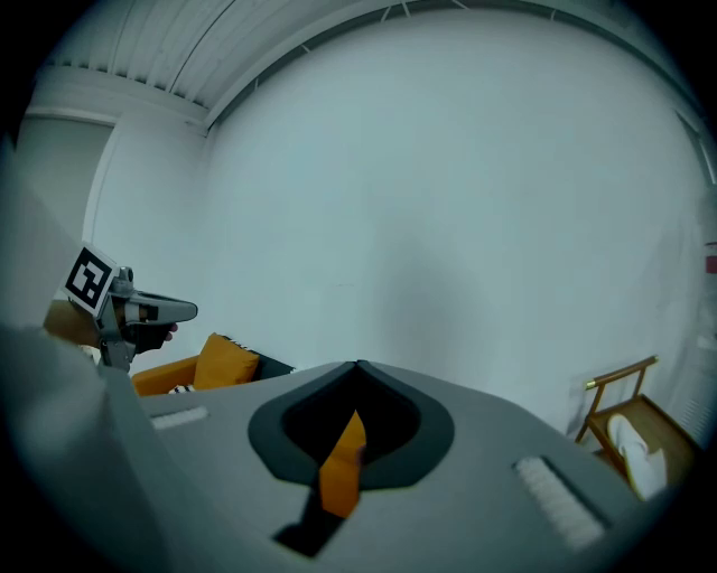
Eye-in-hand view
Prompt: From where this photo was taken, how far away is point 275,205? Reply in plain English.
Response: It's roughly 69.1 cm from the lens.

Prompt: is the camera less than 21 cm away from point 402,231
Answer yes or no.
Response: No.

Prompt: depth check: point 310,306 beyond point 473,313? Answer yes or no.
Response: Yes.

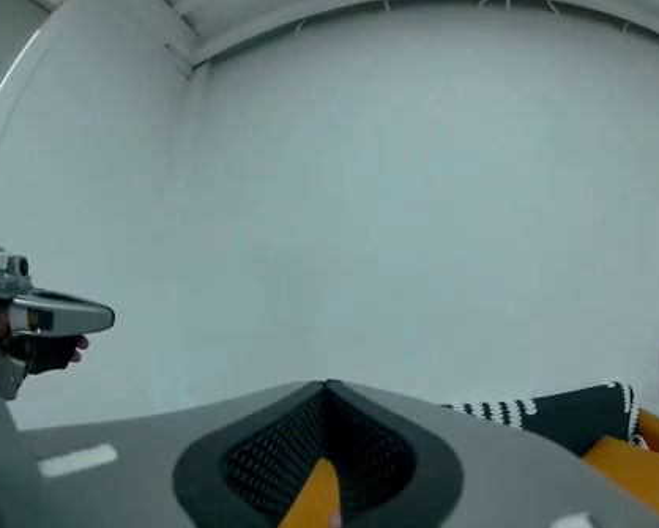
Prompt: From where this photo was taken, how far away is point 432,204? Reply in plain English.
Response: It's roughly 84.5 cm from the lens.

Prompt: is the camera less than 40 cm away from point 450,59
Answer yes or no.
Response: No.

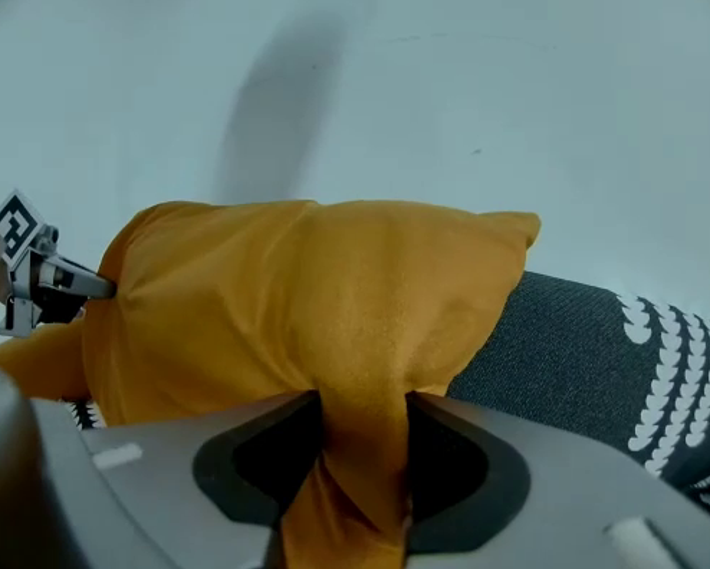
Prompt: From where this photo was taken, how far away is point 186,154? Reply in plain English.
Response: It's roughly 40.6 cm from the lens.

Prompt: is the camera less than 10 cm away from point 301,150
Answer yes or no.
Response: No.

